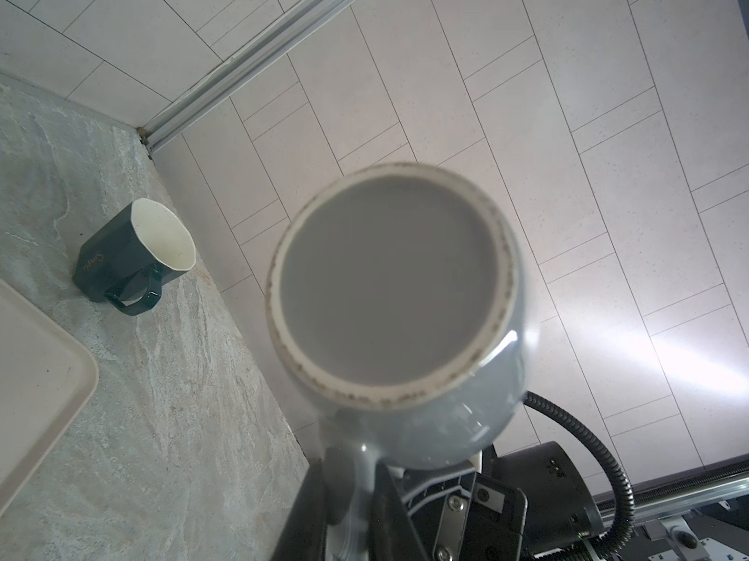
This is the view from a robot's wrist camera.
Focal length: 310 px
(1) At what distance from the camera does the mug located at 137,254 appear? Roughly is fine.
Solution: 32 centimetres
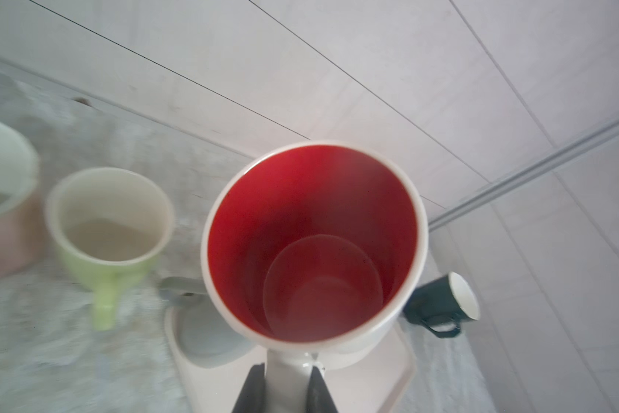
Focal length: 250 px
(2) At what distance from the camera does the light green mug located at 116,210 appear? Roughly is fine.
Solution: 24 centimetres
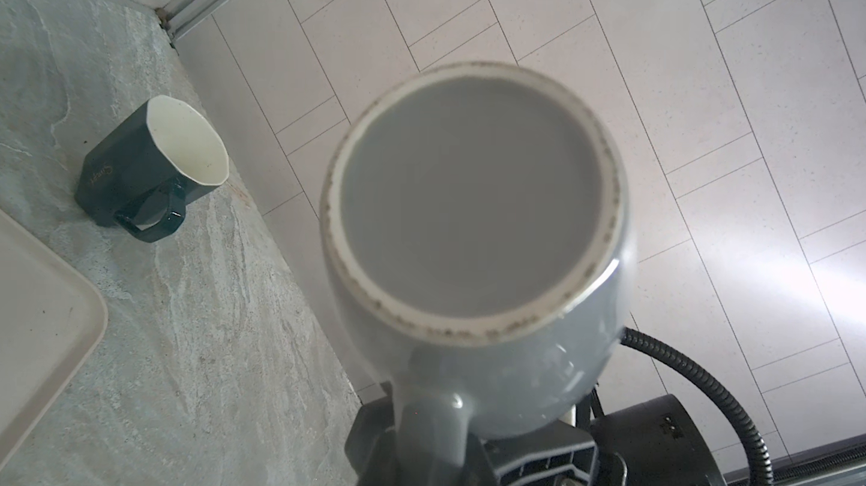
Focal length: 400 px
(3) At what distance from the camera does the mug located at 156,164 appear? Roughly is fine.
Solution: 33 centimetres
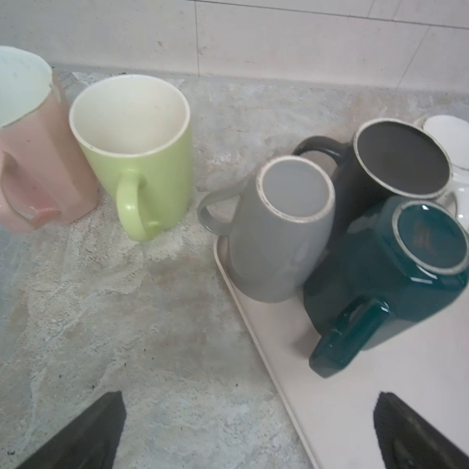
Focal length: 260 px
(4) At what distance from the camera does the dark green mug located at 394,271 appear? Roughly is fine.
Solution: 15 centimetres
